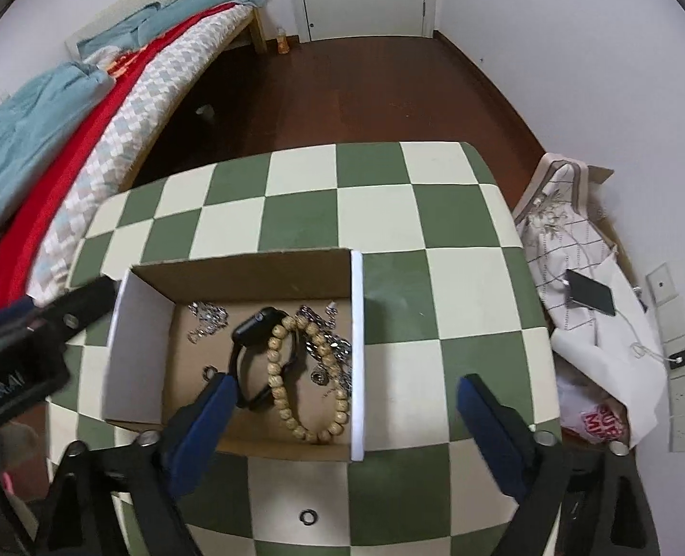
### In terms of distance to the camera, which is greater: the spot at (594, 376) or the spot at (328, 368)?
The spot at (594, 376).

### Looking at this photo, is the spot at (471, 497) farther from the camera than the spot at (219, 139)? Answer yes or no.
No.

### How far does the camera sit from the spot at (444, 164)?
12 inches.

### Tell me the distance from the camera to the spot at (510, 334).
8 inches.

